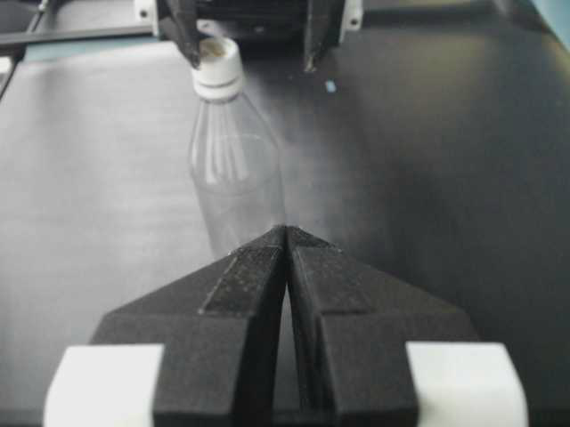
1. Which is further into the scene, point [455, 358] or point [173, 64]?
It's point [173, 64].
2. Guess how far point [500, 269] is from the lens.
Estimated at 18 inches.
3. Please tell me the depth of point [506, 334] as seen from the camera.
It's about 17 inches away.
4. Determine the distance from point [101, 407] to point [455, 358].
About 2 inches apart.
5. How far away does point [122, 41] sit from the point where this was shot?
Depth: 31 inches.
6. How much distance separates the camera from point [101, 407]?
Roughly 3 inches.
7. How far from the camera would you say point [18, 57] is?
Estimated at 31 inches.
